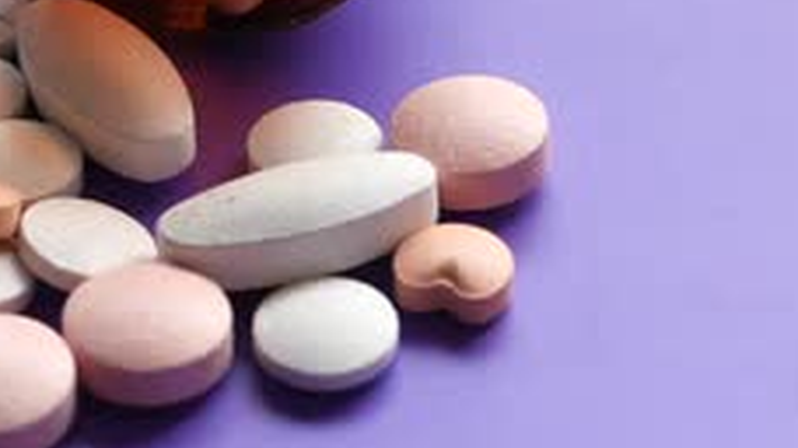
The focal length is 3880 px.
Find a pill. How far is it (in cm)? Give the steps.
Location: (299, 218)
Opposite edges: (162, 250), (432, 190)
Apparent size = √((432 − 162)² + (250 − 190)²) = 277 px
Physical size ≈ 1.8 cm
Depth = focal length × physical size ÷ apparent size = 3880 × 1.8 ÷ 277 = 25.2 cm
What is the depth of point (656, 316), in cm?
25.9
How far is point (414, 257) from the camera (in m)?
0.258
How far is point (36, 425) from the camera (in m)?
0.246
